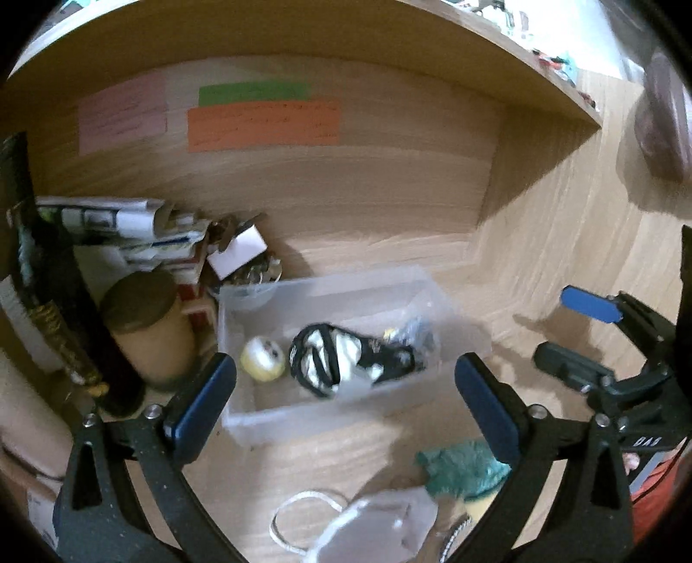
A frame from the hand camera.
Depth estimate for the point at [253, 141], please.
0.295 metres.
Relative to the camera, is the point at [440, 493] nearer than the point at [428, 168]? (Y/N)
Y.
What distance separates the point at [315, 135] from the camera?
0.318 metres.
Need the farther of the point at [283, 344] and the point at [453, 475] from the camera.
The point at [283, 344].
In this photo, does the point at [203, 101] lie less than 0.1 metres from the point the shot was taken from? (Y/N)
N.
How far apart, point to point, are the point at [253, 141] and the point at [283, 344]?
0.260 metres.
